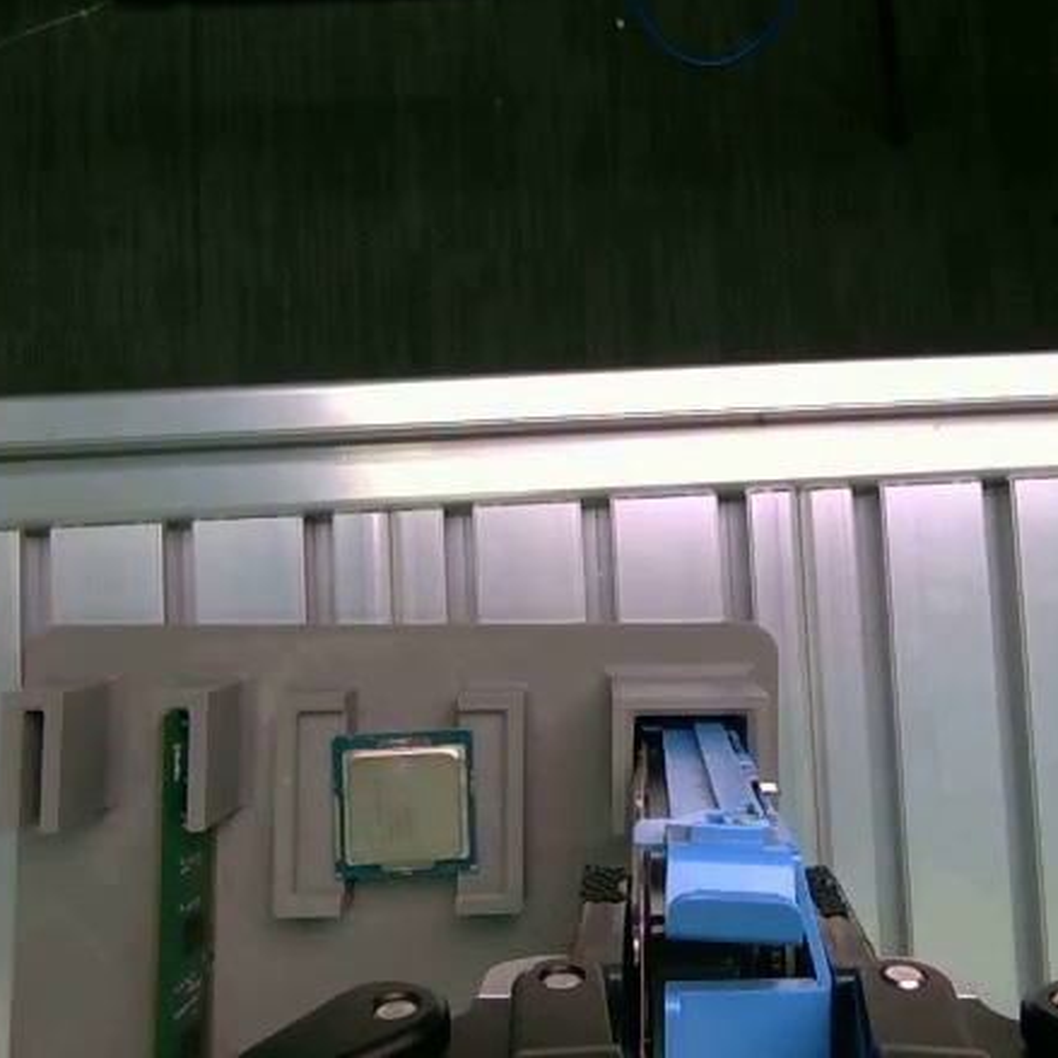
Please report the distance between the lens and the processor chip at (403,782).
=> 9.7 inches
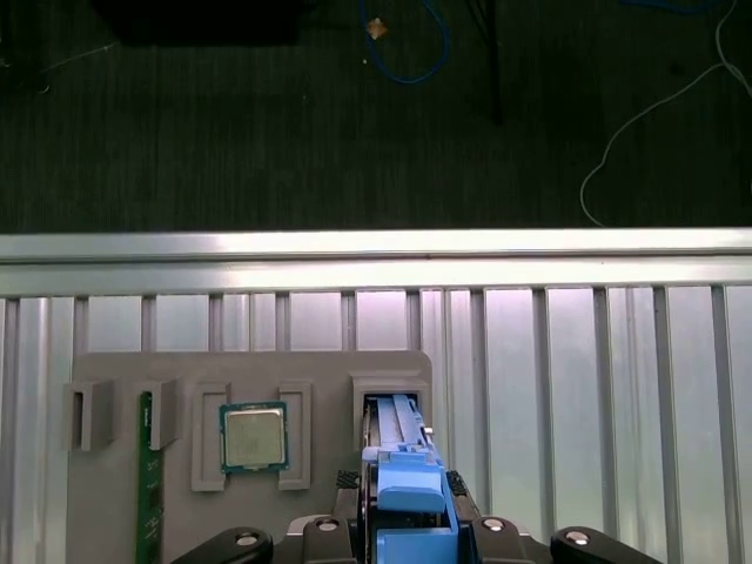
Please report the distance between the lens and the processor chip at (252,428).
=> 10.0 inches
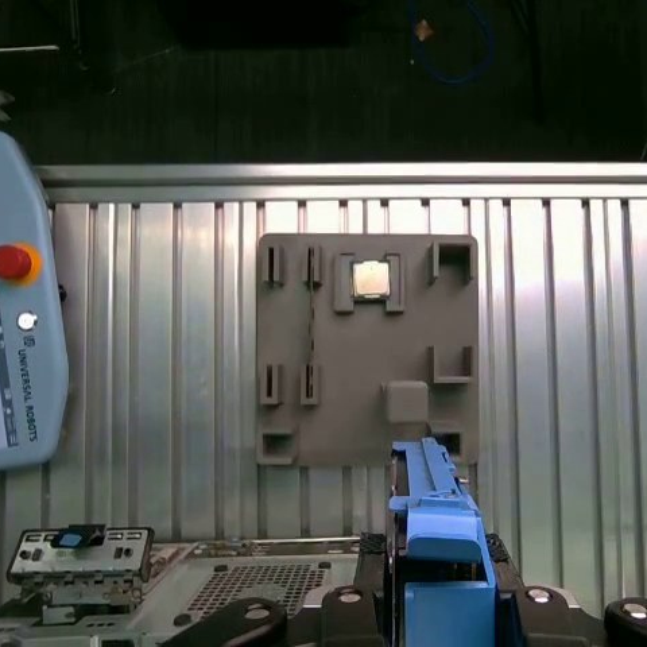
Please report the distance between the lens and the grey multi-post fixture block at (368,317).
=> 19.6 inches
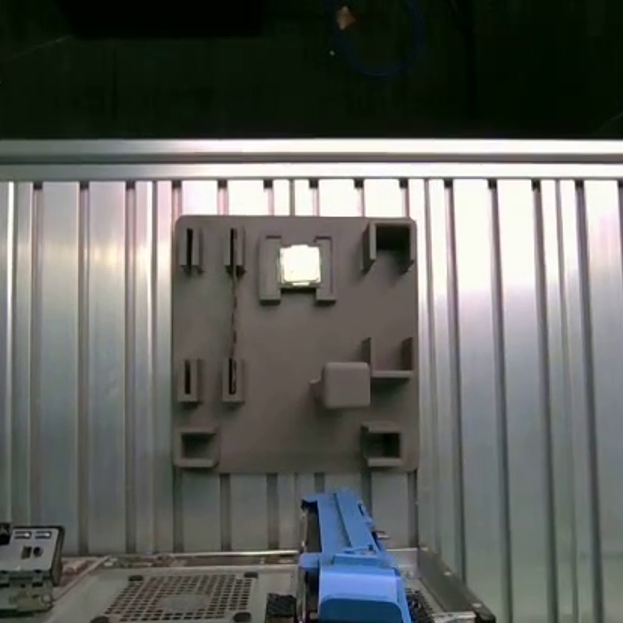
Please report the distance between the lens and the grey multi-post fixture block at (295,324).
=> 19.7 inches
